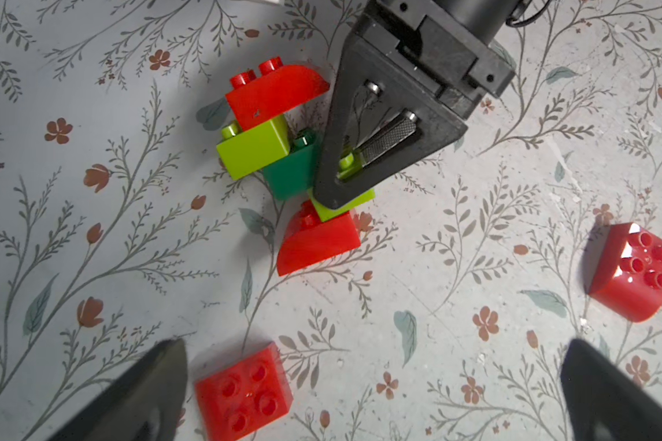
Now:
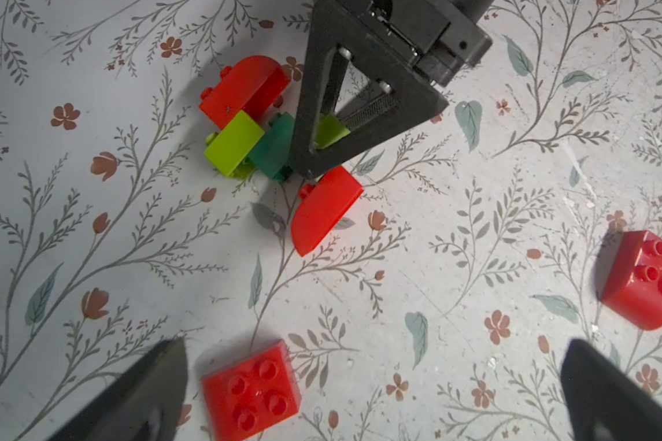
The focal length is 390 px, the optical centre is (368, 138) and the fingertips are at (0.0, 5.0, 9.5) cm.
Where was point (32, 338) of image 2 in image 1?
[30, 347]
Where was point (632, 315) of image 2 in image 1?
[621, 308]
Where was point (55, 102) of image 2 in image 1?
[48, 117]
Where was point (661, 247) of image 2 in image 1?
[646, 239]
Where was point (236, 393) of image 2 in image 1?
[226, 395]
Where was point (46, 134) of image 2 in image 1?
[40, 149]
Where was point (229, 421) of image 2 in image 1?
[220, 422]
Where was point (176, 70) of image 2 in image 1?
[164, 81]
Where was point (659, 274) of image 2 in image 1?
[645, 265]
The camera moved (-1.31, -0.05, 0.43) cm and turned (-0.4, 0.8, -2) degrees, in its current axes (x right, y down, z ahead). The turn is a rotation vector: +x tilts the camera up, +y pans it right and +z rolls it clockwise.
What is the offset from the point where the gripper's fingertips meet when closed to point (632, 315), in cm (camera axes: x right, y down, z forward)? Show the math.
In image 1: (621, 308)
Lens distortion: small
With the camera's turn undone = (621, 308) rotated by (0.4, -0.8, 2) degrees = (607, 312)
Parallax in x = 607 − 632 = -25 px
Pixels from centre = 607 − 368 = 239 px
Depth = (focal length × move right − pixels from centre × move ahead) ÷ parallax = (390 × (-1.31) − 239 × 0.43) ÷ (-25) = (-510.9 − 102.77) ÷ (-25) = -613.67 ÷ (-25) = 24.5 cm
Right of the camera ≈ 16.6 cm
Down from the camera ≈ 10.5 cm
Offset = (right, down, depth) − fingertips = (16.6, 10.5, 24.5) − (0.0, 5.0, 9.5) = (16.6, 5.5, 15.0) cm
Between the fingers? no
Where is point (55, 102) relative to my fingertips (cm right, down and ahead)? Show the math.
In image 1: (48, 117)
Lens distortion: small
With the camera's turn undone = (48, 117) rotated by (0.4, -0.8, 2) degrees = (40, 103)
Parallax in x = 40 − 55 = -15 px
Pixels from centre = 40 − 368 = -328 px
Depth = (focal length × move right − pixels from centre × move ahead) ÷ parallax = (390 × (-1.31) − (-328) × 0.43) ÷ (-15) = (-510.9 − (-141.04)) ÷ (-15) = -369.86 ÷ (-15) = 24.7 cm
Right of the camera = (x − centre x) × depth ÷ focal length = (55 − 368) × 24.7 ÷ 390 = -19.8 cm
Down from the camera = (y − centre y) × depth ÷ focal length = (102 − 138) × 24.7 ÷ 390 = -2.3 cm
Offset = (right, down, depth) − fingertips = (-19.8, -2.3, 24.7) − (0.0, 5.0, 9.5) = (-19.8, -7.3, 15.2) cm
Between the fingers? no
